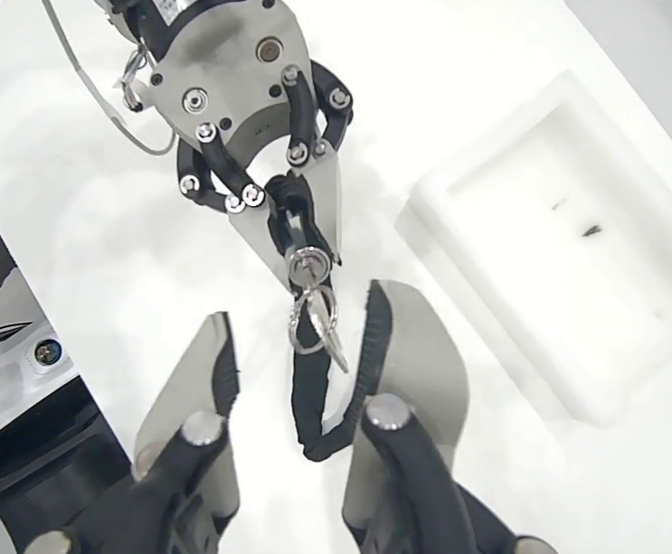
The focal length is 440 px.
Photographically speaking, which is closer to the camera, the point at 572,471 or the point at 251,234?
the point at 251,234

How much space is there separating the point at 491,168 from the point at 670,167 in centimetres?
16.6

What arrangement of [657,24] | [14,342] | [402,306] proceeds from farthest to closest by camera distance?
[657,24]
[14,342]
[402,306]

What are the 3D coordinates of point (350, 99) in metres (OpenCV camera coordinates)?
(0.005, -0.080, 0.204)

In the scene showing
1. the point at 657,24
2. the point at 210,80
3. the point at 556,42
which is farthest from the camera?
the point at 657,24

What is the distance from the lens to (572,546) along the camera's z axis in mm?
376

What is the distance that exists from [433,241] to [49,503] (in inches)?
31.30

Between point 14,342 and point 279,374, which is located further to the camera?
point 14,342

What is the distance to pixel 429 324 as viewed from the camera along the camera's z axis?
11.0 cm

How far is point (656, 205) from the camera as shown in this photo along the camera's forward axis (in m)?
0.365

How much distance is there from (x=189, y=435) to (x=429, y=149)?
393 millimetres

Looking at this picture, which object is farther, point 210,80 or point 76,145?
point 76,145

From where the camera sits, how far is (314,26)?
1.456 feet

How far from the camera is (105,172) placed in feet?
1.435

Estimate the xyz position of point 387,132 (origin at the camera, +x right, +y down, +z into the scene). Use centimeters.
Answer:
(4.6, -13.7, 43.0)

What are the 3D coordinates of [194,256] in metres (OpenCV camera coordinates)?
(-0.144, -0.020, 0.425)

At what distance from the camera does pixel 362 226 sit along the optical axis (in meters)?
0.421

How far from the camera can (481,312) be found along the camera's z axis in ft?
1.336

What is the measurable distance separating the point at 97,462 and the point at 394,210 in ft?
2.289

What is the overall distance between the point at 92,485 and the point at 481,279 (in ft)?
2.479

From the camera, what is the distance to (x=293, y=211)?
0.666 feet

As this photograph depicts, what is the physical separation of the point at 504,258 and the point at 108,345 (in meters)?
0.391

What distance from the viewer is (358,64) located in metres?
0.438
